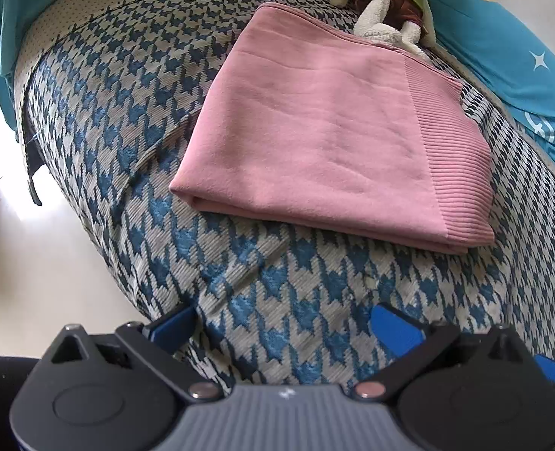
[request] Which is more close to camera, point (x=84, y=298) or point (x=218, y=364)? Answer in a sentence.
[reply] That would be point (x=218, y=364).
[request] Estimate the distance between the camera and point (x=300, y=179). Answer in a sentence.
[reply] Point (x=300, y=179) sits about 15.9 cm away.
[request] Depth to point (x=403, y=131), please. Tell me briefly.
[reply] Somewhere near 19.6 cm.
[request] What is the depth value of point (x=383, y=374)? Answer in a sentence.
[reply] That's 6.2 cm.
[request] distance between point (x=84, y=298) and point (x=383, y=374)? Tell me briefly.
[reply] Roughly 55.5 cm.
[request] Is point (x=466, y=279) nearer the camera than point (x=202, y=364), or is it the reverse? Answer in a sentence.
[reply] The nearer one is point (x=202, y=364).
